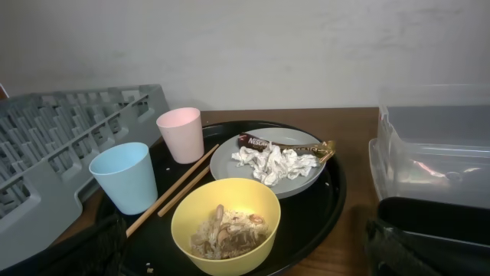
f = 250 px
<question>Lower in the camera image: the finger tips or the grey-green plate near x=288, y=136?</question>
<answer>The finger tips are lower in the camera image.</answer>
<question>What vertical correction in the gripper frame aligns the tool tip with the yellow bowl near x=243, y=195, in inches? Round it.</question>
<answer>For the arm to point straight at the yellow bowl near x=243, y=195, its up/down shift in the gripper frame is 5 inches down.</answer>
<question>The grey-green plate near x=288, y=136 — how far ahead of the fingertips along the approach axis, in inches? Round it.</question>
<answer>14 inches in the pointing direction.</answer>
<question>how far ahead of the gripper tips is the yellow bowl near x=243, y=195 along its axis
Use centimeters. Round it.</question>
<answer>That'd be 19 centimeters.</answer>
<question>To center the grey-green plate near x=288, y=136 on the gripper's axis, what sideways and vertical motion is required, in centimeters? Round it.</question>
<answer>Move the gripper 8 centimeters to the right and 12 centimeters down.</answer>
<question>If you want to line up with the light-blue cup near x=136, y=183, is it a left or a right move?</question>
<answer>From what I can see, left.</answer>
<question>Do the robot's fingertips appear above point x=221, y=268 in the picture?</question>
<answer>Yes.</answer>
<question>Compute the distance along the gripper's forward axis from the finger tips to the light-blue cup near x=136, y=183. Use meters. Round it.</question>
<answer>Something like 0.20 meters.</answer>
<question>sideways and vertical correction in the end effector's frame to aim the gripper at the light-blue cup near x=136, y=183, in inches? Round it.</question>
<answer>To line the gripper up with the light-blue cup near x=136, y=183 in its own frame, it should move 6 inches to the left and 5 inches down.</answer>
